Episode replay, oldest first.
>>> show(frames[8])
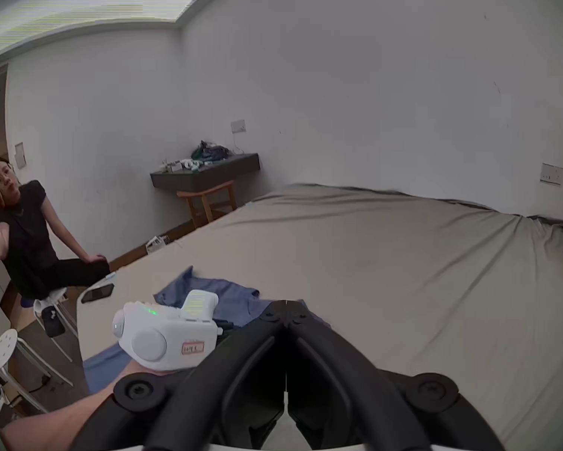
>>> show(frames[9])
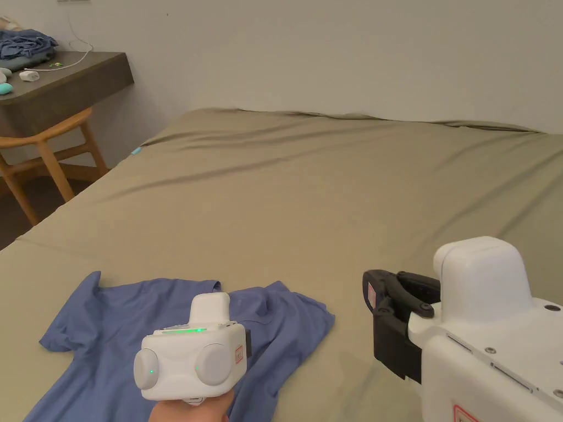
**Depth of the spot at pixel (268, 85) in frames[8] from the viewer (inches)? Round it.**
51 inches

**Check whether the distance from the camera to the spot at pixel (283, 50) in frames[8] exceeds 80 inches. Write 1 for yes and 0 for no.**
0

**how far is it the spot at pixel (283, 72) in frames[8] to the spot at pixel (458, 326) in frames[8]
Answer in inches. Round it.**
62 inches

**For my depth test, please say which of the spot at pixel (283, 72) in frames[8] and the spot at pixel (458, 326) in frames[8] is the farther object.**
The spot at pixel (283, 72) in frames[8]

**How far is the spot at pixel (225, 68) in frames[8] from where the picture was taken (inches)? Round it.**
56 inches

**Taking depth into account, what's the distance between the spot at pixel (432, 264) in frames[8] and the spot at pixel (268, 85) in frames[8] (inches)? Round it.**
57 inches

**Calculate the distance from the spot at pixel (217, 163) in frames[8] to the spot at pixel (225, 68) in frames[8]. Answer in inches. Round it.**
35 inches

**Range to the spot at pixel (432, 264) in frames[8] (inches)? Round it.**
21 inches

